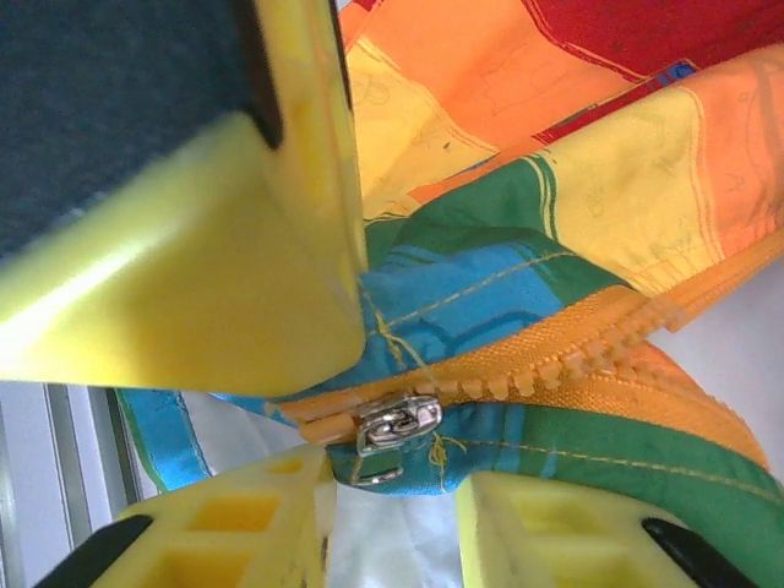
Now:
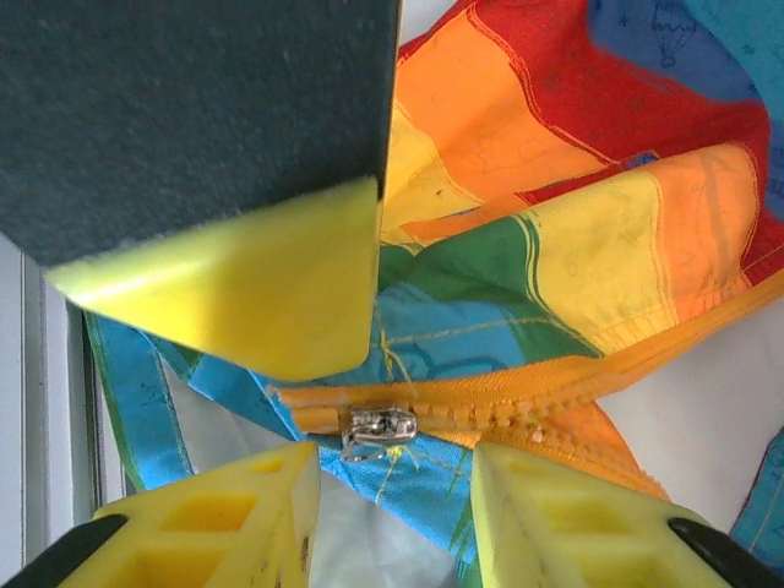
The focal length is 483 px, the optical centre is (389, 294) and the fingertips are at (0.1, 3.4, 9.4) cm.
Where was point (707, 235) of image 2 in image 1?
[760, 153]
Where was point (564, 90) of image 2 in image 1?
out of view
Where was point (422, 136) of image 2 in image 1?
[414, 86]
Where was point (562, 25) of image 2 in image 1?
out of view
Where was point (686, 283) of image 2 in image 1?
[734, 211]
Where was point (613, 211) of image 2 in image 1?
[643, 136]
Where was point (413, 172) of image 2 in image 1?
[413, 128]
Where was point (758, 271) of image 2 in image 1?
out of view
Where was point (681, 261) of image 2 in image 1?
[728, 186]
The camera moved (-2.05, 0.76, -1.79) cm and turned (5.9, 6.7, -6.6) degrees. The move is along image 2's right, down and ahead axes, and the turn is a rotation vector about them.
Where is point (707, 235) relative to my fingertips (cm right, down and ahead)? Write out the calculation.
In image 1: (760, 153)
Lens distortion: small
Without the rotation = (760, 153) rotated by (-5.9, -6.7, 6.6) degrees = (681, 250)
Parallax in x = 681 − 707 = -26 px
Pixels from centre = 681 − 389 = 292 px
Depth = (focal length × move right − pixels from centre × move ahead) ÷ parallax = (483 × (-2.05) − 292 × (-1.79)) ÷ (-26) = (-990.15 − (-522.68)) ÷ (-26) = -467.47 ÷ (-26) = 18.0 cm
Right of the camera = (x − centre x) × depth ÷ focal length = (707 − 389) × 18.0 ÷ 483 = 11.9 cm
Down from the camera = (y − centre y) × depth ÷ focal length = (235 − 294) × 18.0 ÷ 483 = -2.2 cm
From the fingertips = (right, down, depth) − fingertips = (11.9, -2.2, 18.0) − (0.1, 3.4, 9.4) = (11.8, -5.6, 8.6) cm
If I closed now, would that point be between the fingertips? no
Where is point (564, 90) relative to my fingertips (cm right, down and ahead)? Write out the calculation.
In image 1: out of view, so can't triangulate
Estimated depth ≈ 25.7 cm
Right of the camera ≈ 9.4 cm
Down from the camera ≈ -11.0 cm
From the fingertips = (right, down, depth) − fingertips = (9.4, -11.0, 25.7) − (0.1, 3.4, 9.4) = (9.3, -14.4, 16.3) cm
If I closed now, would that point be between the fingertips? no
